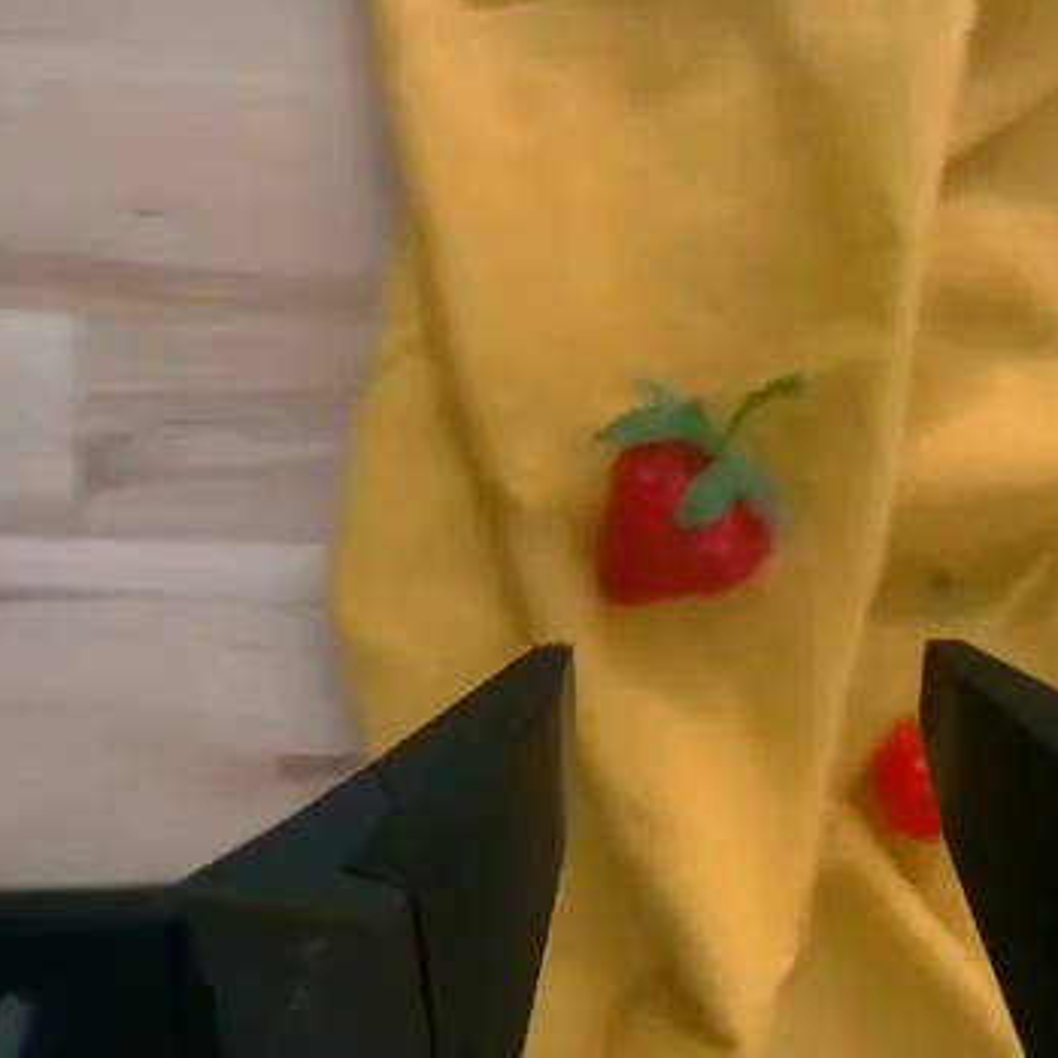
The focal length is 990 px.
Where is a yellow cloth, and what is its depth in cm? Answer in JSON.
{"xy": [1035, 195], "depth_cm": 20.9}
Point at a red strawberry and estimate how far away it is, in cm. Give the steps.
Position in the image: (901, 774)
Opposite edges: (891, 735), (914, 836)
Size in the image = √((914 - 891)² + (836 - 735)²) = 104 px
Real size ≈ 2.1 cm
Distance = focal length · real size / size in the image = 990 · 2.1 / 104 = 20.0 cm
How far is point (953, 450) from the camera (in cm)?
19.5
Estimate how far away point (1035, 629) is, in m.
0.22
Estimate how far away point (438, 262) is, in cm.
17.9
